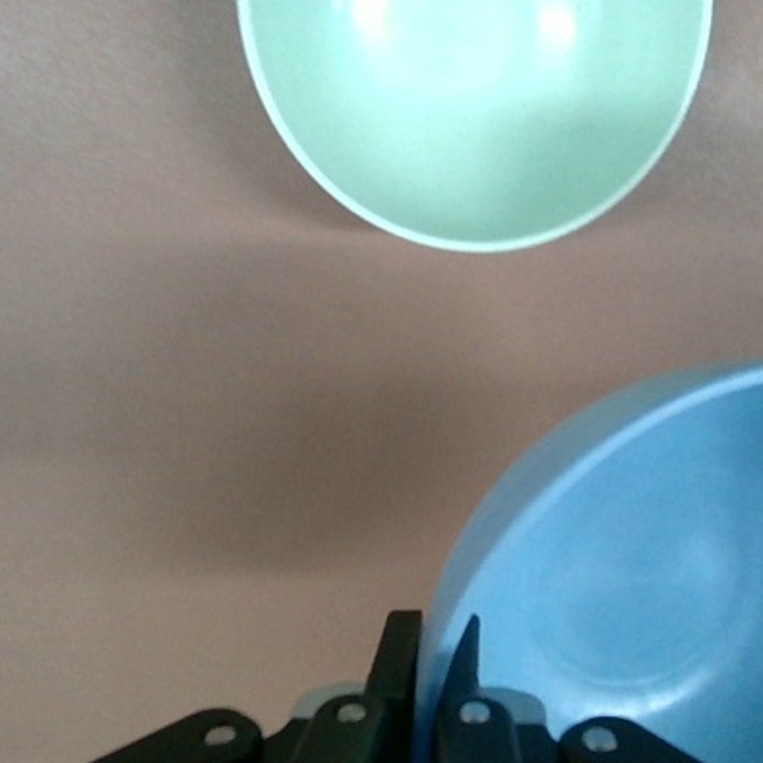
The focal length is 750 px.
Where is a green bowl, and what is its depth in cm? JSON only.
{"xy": [479, 82], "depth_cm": 25.5}
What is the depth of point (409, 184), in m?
0.243
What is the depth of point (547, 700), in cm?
19.0
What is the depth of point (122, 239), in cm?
26.5
